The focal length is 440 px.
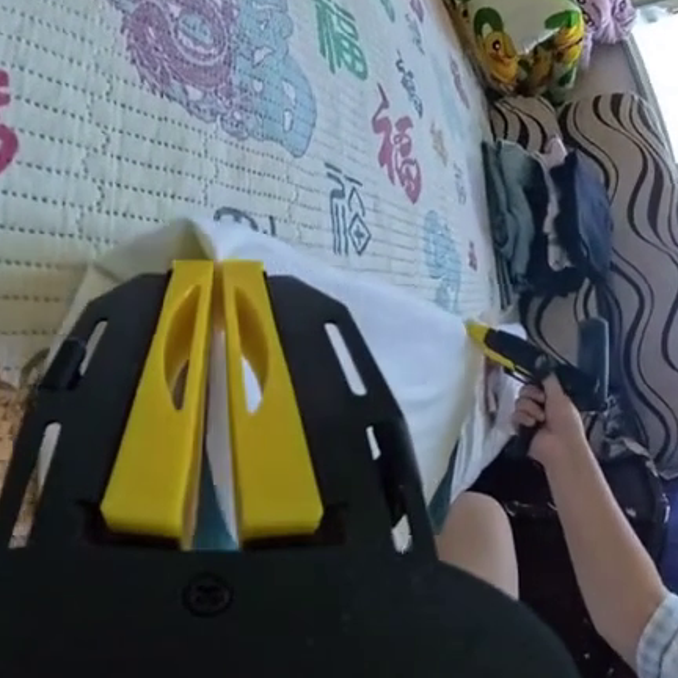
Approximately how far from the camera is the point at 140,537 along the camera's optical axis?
0.206 feet

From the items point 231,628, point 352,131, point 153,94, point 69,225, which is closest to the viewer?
point 231,628

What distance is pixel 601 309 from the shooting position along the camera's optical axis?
137.9 centimetres

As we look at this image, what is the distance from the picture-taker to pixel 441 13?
42.27 inches

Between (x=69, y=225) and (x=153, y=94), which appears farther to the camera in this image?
(x=153, y=94)

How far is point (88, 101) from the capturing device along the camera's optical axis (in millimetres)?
191

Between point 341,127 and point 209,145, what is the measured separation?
0.206 metres

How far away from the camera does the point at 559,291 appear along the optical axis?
1312 mm

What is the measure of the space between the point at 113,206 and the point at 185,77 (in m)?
0.115

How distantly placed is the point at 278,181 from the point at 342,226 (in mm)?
101

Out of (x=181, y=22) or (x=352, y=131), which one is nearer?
(x=181, y=22)

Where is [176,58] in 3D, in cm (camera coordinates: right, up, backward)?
(-10.3, 18.8, -24.1)

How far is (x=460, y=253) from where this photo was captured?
78.4 centimetres

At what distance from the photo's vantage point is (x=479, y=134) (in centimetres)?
119.2

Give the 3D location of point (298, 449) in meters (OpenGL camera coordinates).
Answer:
(-0.006, -0.019, -0.077)

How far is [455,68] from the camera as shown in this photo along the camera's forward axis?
105.8 cm

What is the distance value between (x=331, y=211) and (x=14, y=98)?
0.964ft

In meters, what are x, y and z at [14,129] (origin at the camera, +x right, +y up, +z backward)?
(-0.154, 0.098, -0.156)

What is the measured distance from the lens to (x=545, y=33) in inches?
43.39

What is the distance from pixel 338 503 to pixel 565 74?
1898 mm

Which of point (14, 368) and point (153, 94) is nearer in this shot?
point (14, 368)

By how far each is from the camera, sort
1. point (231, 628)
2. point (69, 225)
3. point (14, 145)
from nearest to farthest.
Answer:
point (231, 628) < point (14, 145) < point (69, 225)

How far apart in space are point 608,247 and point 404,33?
887 millimetres
